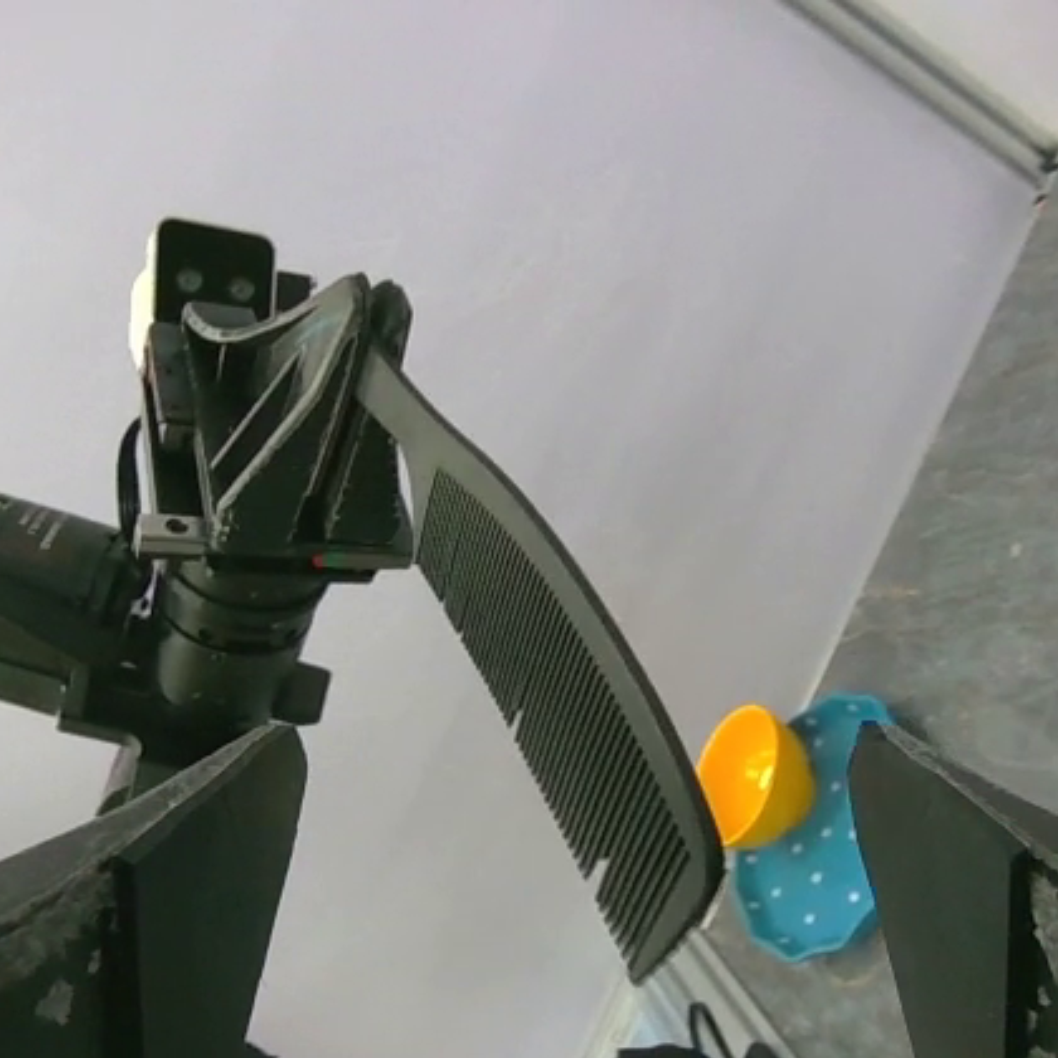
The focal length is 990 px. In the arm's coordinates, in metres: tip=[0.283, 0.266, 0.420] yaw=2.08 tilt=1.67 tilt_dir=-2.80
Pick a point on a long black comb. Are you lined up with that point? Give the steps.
Long black comb: at (603, 749)
Going straight down, the gripper lands at: (584, 747)
Gap right in the image ≈ 0.003 m
Gap up in the image ≈ -0.001 m
Image right, in the arm's axes = (cos(yaw), sin(yaw)) = (cos(2.08), sin(2.08)) = (-0.487, 0.873)
Image up, in the arm's axes = (-sin(yaw), cos(yaw)) = (-0.873, -0.487)
Move = gap right × image right + gap up × image up = 0.003 × (-0.487, 0.873) + (-0.001) × (-0.873, -0.487) = (-0.001, 0.003) m
Target = tip + move = (0.283, 0.266) + (-0.001, 0.003) = (0.282, 0.269) m
Distance to move = √((-0.001)² + 0.003²) = 0.003 m
Lined up (within 0.02 m)? 0.003 < 0.02, so yes
